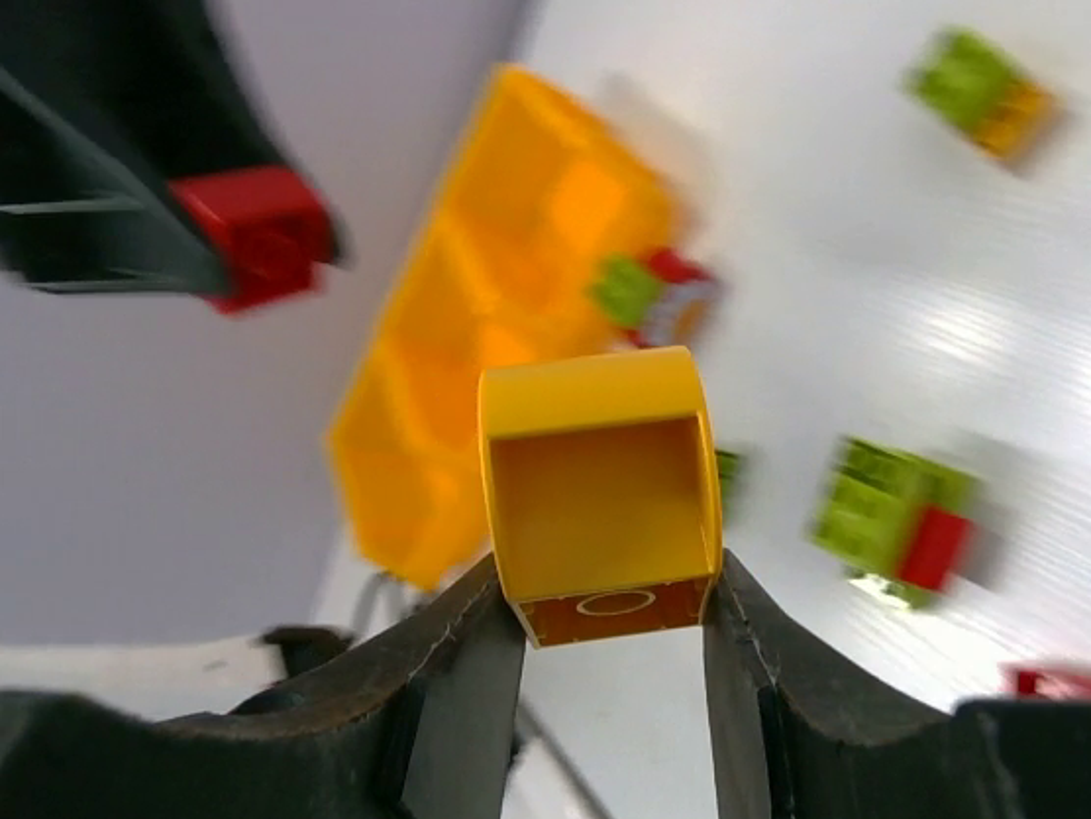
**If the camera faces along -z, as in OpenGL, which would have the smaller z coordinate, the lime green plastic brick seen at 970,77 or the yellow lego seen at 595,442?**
The lime green plastic brick

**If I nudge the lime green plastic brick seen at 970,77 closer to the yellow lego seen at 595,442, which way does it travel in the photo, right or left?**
Left

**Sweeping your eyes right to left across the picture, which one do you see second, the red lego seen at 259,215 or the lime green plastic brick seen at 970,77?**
The red lego

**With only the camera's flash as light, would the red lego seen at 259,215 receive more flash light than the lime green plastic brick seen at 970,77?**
Yes

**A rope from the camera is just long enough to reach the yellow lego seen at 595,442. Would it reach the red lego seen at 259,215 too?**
No

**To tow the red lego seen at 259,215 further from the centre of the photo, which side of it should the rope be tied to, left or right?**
Left

